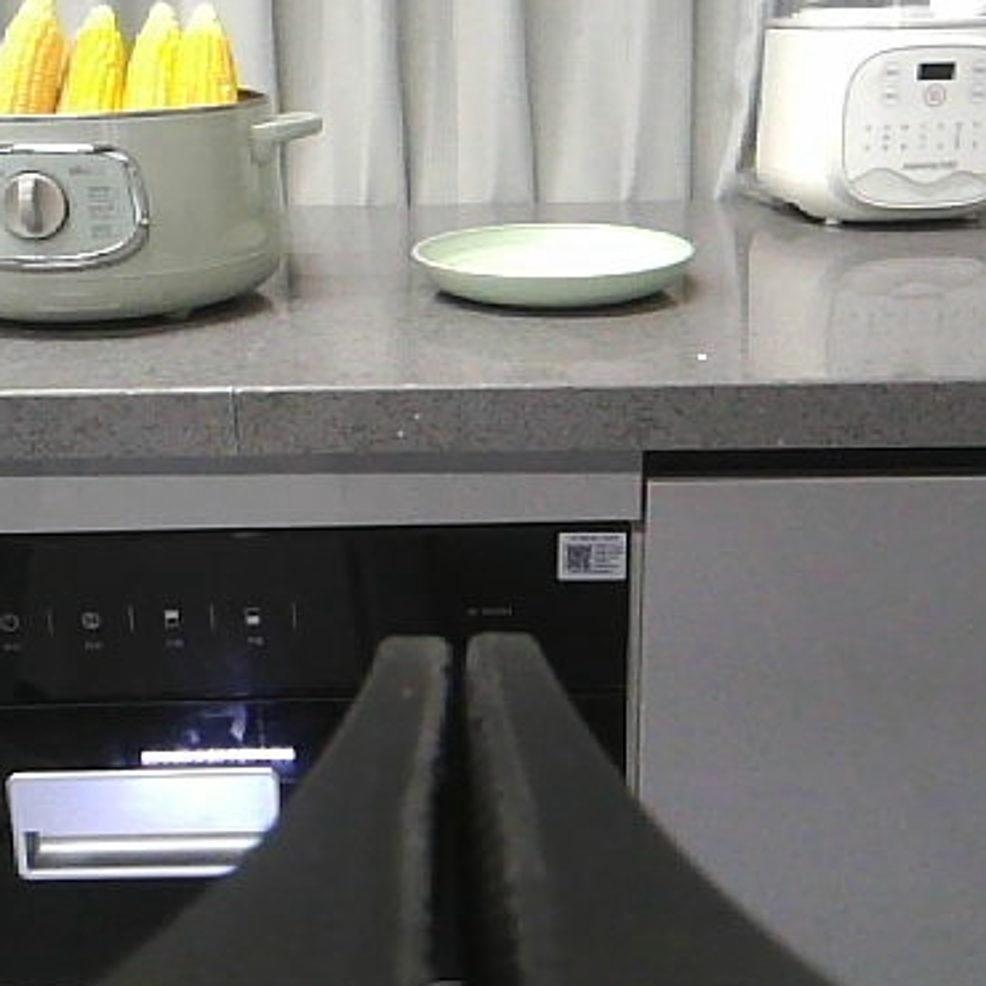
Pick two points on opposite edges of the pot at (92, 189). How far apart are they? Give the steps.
Real size: about 12.3 cm
Edges: (91, 116), (95, 318)
Size in the image = sqrt((95 - 91)^2 + (318 - 116)^2) = 202 px
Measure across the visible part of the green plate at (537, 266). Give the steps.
Real size: about 17.7 cm
Edges: (422, 266), (686, 266)
Size in the image = 686 - 422 = 264 px
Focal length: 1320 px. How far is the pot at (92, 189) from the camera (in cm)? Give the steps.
Distance = focal length * real size / size in the image = 1320 * 12.3 / 202 = 80.4 cm
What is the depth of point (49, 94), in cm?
93.9
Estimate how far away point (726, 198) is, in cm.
132.6
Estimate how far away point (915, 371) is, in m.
0.735
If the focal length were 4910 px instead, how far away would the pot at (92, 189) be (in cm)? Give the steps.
Distance = focal length * real size / size in the image = 4910 * 12.3 / 202 = 299.0 cm
